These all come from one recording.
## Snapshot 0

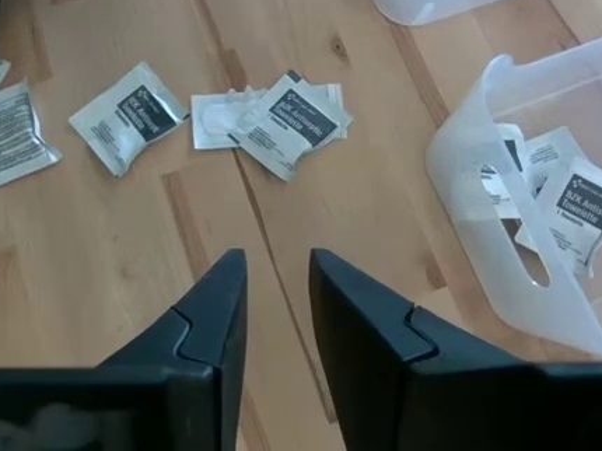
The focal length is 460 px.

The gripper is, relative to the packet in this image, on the right.
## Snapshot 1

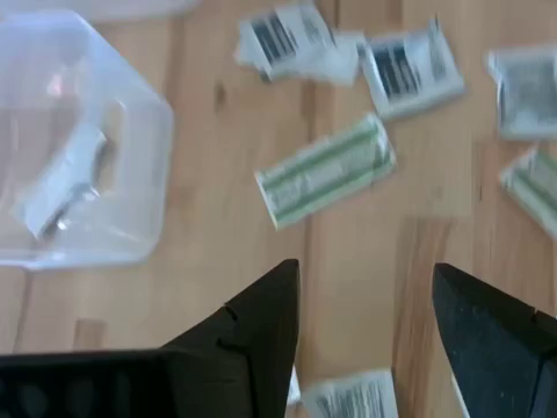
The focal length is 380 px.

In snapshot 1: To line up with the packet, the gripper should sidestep right.
